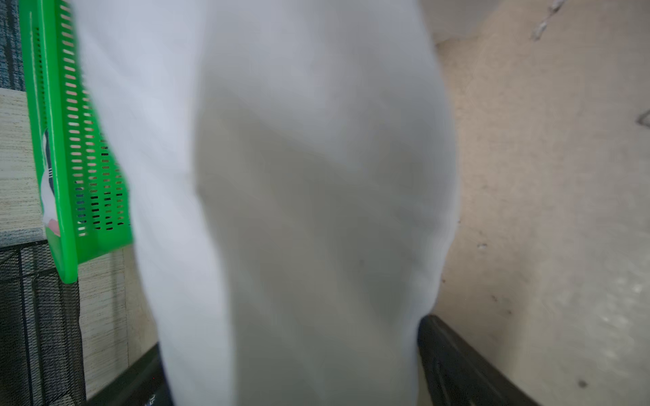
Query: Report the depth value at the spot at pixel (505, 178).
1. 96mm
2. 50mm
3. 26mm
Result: 1
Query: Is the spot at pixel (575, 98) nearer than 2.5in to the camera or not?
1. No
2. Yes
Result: 1
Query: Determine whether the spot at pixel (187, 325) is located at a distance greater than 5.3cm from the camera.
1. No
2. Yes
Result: 2
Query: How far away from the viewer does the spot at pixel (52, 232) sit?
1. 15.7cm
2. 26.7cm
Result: 2
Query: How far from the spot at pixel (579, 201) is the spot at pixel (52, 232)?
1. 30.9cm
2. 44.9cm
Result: 2
